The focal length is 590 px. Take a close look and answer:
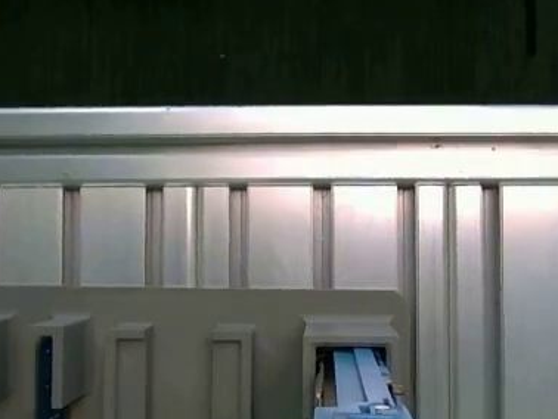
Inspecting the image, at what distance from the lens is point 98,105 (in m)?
1.108

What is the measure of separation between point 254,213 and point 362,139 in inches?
2.43

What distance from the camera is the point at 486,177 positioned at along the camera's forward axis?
10.66 inches

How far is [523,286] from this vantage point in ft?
0.873

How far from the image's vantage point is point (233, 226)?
279mm

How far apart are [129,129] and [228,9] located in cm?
87.8

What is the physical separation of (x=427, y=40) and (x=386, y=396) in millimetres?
1006

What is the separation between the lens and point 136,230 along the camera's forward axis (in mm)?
281

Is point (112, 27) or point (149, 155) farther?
point (112, 27)

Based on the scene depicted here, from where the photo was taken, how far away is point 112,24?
111.3 centimetres

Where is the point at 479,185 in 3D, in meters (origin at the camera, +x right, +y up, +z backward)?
(0.095, 0.012, -0.271)

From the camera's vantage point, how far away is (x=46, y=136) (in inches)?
11.28

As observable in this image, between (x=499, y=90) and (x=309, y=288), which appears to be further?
(x=499, y=90)

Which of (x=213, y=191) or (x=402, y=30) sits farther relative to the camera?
(x=402, y=30)

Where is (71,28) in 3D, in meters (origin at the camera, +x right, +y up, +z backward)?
(-0.382, 0.334, -1.120)

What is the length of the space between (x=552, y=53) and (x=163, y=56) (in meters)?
0.722

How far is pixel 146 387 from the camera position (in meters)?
0.263

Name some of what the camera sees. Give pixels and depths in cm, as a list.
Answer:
- disk [356,385]: 17.3 cm
